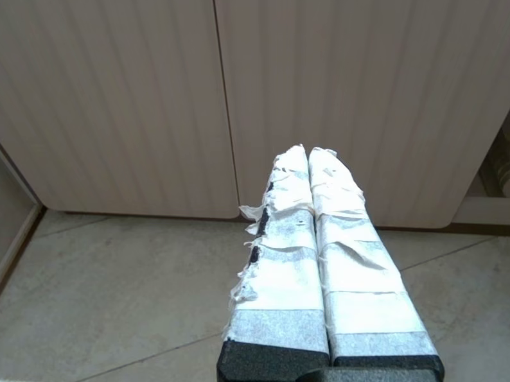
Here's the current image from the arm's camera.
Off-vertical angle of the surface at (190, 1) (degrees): 1
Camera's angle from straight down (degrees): 41
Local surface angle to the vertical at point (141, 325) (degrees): 90
